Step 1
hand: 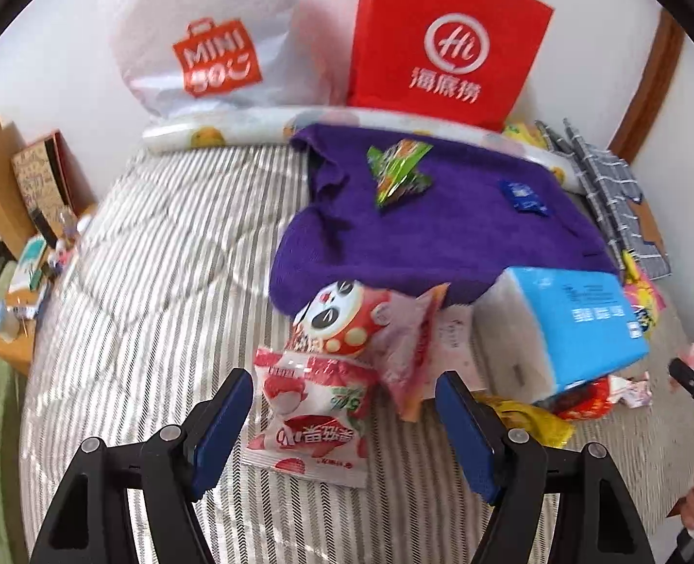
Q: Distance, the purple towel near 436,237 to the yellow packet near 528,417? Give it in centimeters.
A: 17.3 cm.
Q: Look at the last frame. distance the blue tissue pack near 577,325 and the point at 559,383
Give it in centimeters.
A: 4.6 cm.
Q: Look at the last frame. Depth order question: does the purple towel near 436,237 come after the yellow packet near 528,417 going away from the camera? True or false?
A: True.
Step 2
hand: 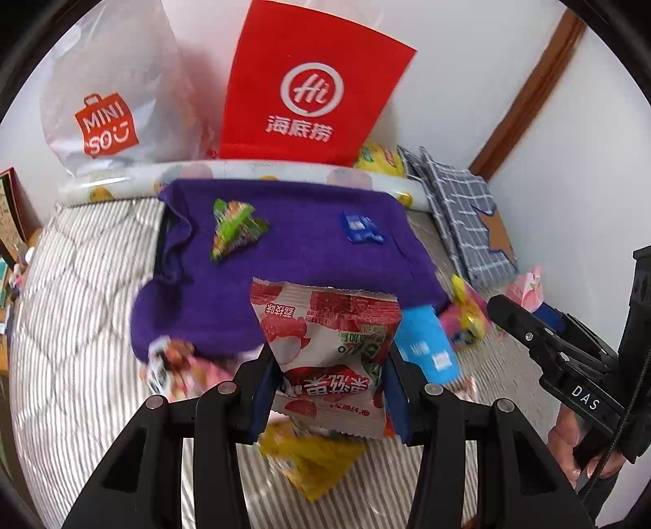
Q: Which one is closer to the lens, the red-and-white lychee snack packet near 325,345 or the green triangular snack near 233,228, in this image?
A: The red-and-white lychee snack packet.
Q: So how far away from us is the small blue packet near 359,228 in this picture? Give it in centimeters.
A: 34.3 cm.
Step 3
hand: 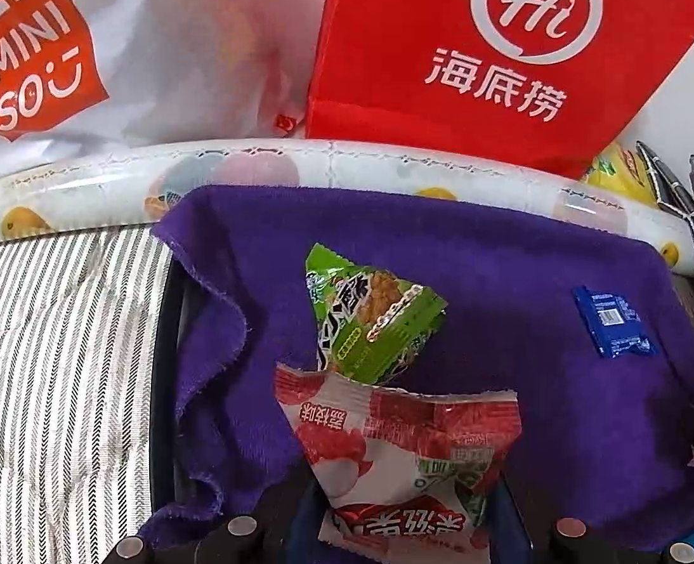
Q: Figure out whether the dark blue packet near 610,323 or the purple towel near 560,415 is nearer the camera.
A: The purple towel.
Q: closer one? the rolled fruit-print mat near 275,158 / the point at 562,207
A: The rolled fruit-print mat near 275,158.
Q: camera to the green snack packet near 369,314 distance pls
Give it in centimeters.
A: 13.4 cm.
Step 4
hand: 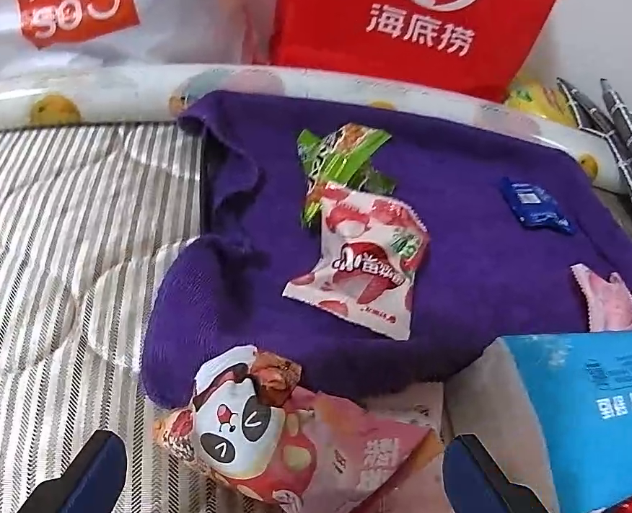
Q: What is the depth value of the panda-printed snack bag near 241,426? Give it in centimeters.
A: 13.0 cm.
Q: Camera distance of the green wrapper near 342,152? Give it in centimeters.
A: 24.6 cm.
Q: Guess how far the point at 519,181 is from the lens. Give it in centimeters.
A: 36.1 cm.
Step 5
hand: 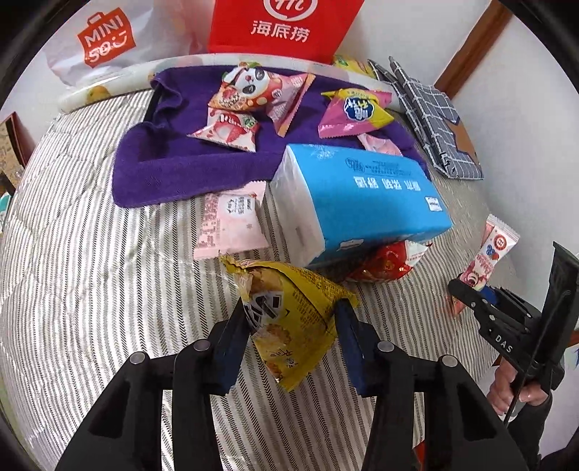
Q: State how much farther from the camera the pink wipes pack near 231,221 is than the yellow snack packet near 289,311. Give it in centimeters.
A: 5.9 cm.
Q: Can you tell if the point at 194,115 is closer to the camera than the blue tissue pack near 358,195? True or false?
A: False.
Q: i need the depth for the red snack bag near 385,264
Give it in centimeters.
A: 14.8 cm.
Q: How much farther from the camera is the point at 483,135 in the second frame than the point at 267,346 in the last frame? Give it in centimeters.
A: 42.7 cm.
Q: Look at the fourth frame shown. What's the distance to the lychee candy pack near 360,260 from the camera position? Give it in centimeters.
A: 21.8 cm.
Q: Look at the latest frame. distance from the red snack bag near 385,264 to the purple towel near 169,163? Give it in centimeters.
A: 17.4 cm.
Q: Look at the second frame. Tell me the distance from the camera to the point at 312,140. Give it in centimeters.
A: 33.9 cm.
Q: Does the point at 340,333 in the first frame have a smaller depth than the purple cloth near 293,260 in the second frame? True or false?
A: True.
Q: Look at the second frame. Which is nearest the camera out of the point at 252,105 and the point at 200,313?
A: The point at 200,313.
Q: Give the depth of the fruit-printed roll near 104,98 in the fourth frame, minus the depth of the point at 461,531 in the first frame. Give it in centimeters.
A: 16.0 cm.
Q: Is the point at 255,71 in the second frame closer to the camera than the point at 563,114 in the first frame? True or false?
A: True.
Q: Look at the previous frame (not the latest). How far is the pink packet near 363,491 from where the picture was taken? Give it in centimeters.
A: 12.6 cm.
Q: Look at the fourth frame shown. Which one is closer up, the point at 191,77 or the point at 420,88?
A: The point at 191,77.
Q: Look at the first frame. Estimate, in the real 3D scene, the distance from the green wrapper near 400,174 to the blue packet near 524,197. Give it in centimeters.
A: 18.3 cm.
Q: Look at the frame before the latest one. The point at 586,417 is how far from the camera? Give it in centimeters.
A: 15.3 cm.
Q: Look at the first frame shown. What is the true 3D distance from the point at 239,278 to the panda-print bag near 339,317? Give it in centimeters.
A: 10.2 cm.
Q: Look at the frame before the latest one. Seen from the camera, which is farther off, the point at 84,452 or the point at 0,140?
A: The point at 0,140.
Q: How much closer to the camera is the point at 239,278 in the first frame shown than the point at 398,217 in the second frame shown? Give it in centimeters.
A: 16.8 cm.
